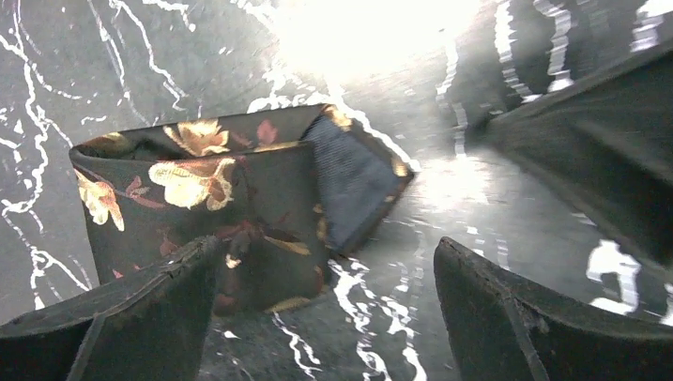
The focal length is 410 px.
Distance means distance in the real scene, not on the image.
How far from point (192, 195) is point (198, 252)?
0.112 ft

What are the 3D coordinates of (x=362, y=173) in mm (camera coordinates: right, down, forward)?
(14, -9, 211)

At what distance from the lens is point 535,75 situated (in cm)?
20.0

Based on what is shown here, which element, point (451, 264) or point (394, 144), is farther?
point (394, 144)

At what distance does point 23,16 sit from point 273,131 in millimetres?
134

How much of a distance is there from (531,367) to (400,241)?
141 millimetres

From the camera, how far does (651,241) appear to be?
0.12m

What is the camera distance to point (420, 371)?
0.23 m

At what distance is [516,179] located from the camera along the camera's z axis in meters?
0.21

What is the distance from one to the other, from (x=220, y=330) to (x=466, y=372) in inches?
6.27

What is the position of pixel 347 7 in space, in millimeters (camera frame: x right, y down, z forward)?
(5, -87, 194)

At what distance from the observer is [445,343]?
23.1 cm

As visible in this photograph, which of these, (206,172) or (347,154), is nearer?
(206,172)

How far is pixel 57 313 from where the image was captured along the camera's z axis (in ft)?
0.25

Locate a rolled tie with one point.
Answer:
[214,203]

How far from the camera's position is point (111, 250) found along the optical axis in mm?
163

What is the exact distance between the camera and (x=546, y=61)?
0.650 feet

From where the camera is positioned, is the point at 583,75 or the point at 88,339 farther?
the point at 583,75
